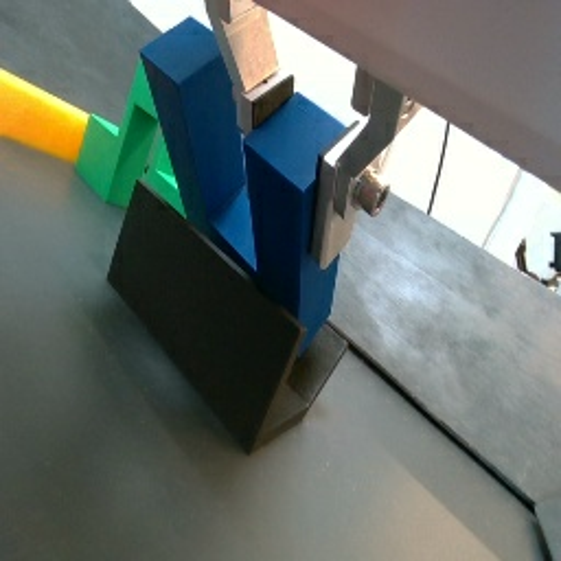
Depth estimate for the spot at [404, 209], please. Around 46.1 centimeters
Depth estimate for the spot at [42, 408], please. Around 11.2 centimeters
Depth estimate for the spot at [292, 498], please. Around 14.3 centimeters
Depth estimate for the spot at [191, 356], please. Around 16.7 centimeters
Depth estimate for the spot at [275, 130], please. Around 12.8 centimeters
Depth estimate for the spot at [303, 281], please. Around 14.9 centimeters
